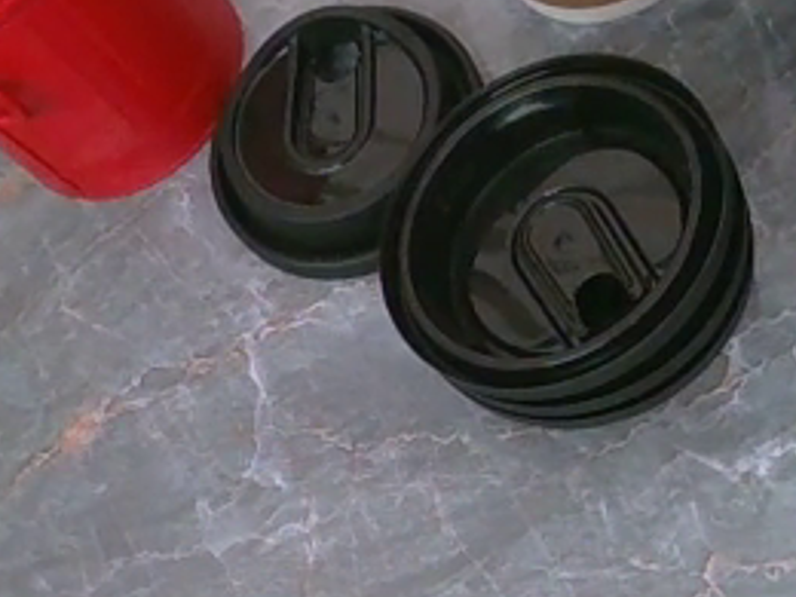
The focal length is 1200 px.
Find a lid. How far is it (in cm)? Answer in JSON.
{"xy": [341, 99], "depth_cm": 36.2}
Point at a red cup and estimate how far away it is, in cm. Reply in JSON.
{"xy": [84, 44], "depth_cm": 33.5}
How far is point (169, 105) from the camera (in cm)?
37.3
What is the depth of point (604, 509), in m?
0.31
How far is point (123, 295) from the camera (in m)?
0.39
